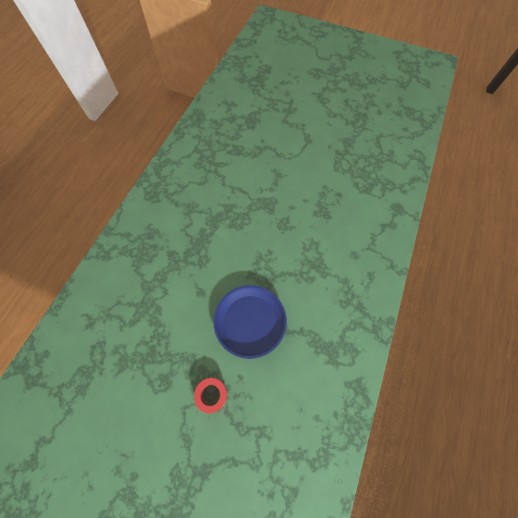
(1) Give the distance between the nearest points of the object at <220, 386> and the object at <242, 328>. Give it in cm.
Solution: 5 cm
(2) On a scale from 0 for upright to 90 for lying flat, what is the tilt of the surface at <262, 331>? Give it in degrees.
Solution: 90°
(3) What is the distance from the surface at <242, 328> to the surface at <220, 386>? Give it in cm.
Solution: 10 cm
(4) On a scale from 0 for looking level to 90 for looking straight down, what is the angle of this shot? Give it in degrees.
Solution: 68°
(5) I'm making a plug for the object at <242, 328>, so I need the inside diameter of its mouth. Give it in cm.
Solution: 12 cm
